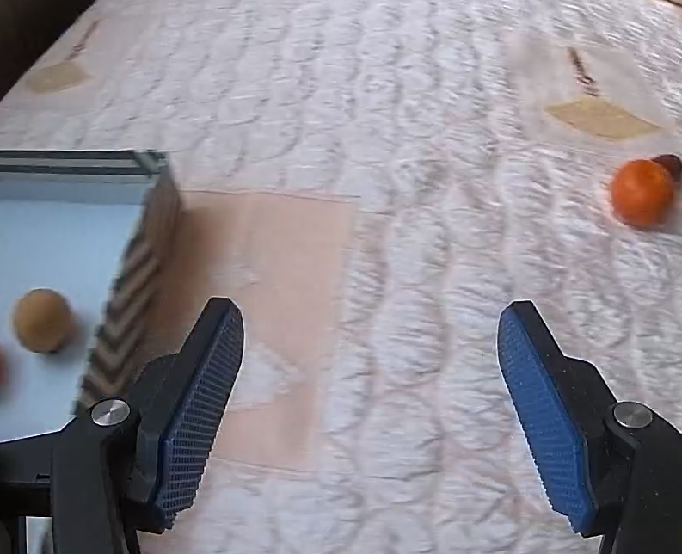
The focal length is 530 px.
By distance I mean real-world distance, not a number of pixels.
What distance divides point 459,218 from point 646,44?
10.06 inches

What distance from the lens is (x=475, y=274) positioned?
0.228m

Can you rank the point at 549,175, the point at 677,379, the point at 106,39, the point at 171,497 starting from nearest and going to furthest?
the point at 171,497, the point at 677,379, the point at 549,175, the point at 106,39

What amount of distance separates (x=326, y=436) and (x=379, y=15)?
12.14 inches

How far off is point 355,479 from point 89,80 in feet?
1.049

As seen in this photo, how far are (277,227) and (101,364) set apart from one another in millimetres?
107

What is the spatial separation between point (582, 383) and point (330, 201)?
185 mm

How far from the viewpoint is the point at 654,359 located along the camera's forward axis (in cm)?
19.8

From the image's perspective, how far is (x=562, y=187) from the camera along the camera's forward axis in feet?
0.848

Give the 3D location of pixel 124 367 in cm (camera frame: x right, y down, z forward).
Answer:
(-8.5, 3.8, 19.6)

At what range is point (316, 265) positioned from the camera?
23.6 centimetres

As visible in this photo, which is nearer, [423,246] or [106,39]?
[423,246]

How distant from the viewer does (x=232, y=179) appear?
268mm

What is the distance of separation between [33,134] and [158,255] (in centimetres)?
16.6

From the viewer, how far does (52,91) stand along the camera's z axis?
0.330 m

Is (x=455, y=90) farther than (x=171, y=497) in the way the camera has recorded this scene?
Yes

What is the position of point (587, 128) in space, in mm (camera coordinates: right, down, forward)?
(148, -85, 284)

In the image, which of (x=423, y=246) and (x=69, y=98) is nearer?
(x=423, y=246)

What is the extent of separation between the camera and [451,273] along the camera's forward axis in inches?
9.10

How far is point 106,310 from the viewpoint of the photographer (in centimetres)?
18.1

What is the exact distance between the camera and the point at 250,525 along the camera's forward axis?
17.3cm

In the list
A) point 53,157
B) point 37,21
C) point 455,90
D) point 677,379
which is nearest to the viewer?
point 677,379

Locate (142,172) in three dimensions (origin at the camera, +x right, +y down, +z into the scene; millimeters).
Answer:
(-96, -48, 240)
